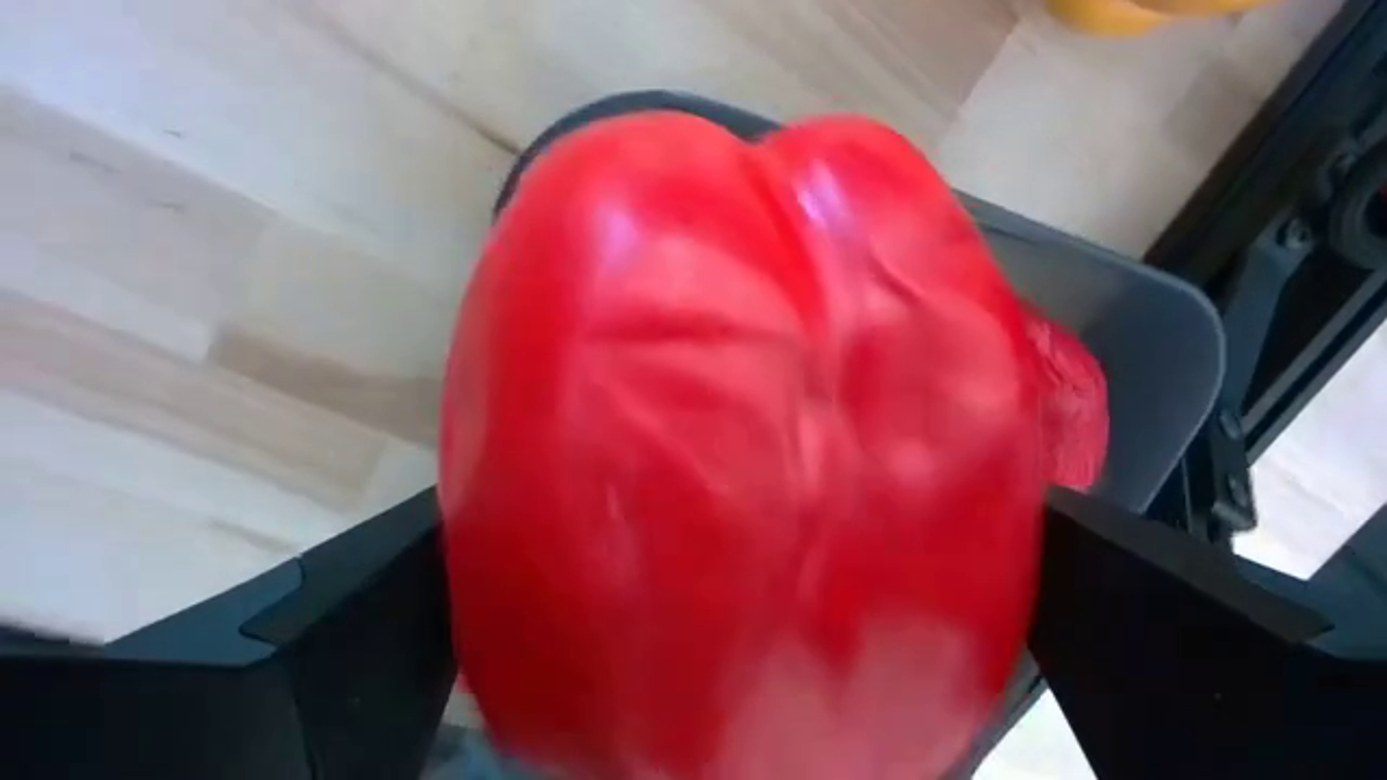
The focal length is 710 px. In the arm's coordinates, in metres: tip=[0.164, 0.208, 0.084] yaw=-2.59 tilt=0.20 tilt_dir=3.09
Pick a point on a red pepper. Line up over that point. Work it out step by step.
Red pepper: pixel (744, 475)
Where the gripper would land: (757, 508)
Error right in the image ≈ -0.010 m
Error up in the image ≈ 0.025 m
Image right, in the arm's axes = (cos(yaw), sin(yaw)) = (cos(-2.59), sin(-2.59)) = (-0.852, -0.524)
Image up, in the arm's axes = (-sin(yaw), cos(yaw)) = (0.524, -0.852)
Move = error right × image right + error up × image up = -0.010 × (-0.852, -0.524) + 0.025 × (0.524, -0.852) = (0.022, -0.016) m
Target = tip + move = (0.164, 0.208) + (0.022, -0.016) = (0.186, 0.192) m
Length of the move = √(0.022² + (-0.016)²) = 0.027 m
Lined up before the move (within 0.02 m)? 0.027 ≥ 0.02, so no
